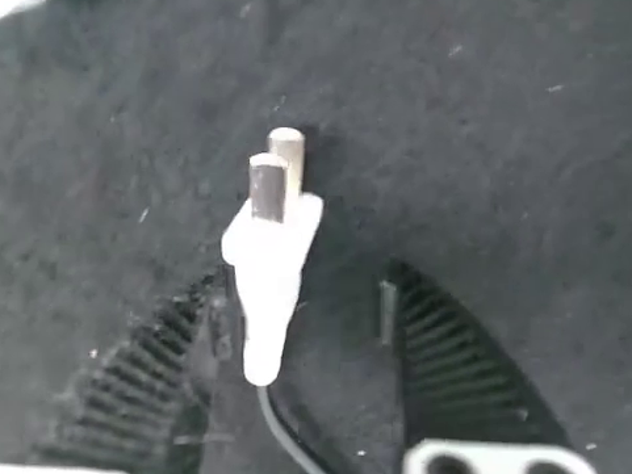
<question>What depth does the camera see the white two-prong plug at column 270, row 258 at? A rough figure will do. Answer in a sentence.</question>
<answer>Looking through the camera, the white two-prong plug at column 270, row 258 is about 112 millimetres away.</answer>
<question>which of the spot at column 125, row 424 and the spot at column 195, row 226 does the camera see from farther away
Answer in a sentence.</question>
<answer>Between the spot at column 125, row 424 and the spot at column 195, row 226, the one lying at greater depth is the spot at column 195, row 226.</answer>
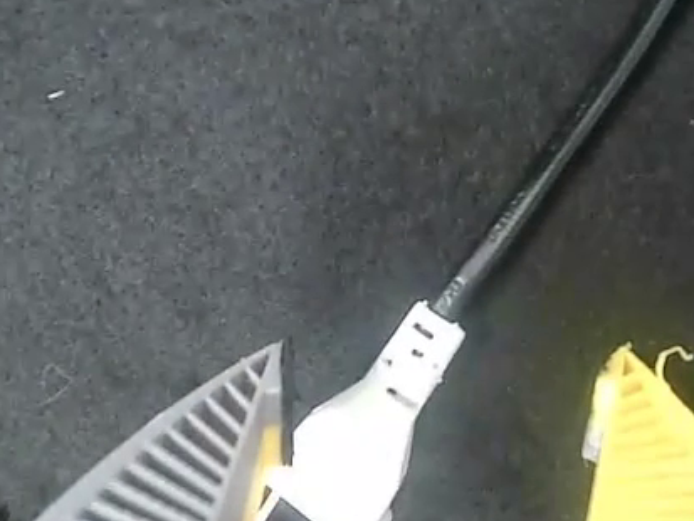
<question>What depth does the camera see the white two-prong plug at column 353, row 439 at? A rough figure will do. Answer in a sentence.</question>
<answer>Looking through the camera, the white two-prong plug at column 353, row 439 is about 130 millimetres away.</answer>
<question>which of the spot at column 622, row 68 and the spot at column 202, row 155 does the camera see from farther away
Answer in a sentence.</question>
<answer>Between the spot at column 622, row 68 and the spot at column 202, row 155, the one lying at greater depth is the spot at column 202, row 155.</answer>
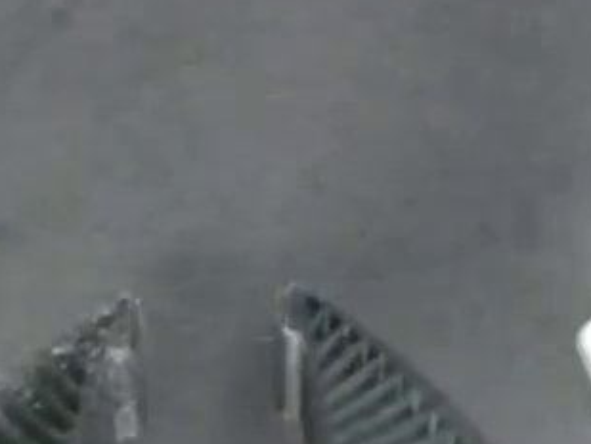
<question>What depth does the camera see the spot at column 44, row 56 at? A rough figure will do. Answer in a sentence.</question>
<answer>Looking through the camera, the spot at column 44, row 56 is about 124 millimetres away.</answer>
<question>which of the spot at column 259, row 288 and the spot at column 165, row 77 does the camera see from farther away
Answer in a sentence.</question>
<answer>Between the spot at column 259, row 288 and the spot at column 165, row 77, the one lying at greater depth is the spot at column 259, row 288.</answer>
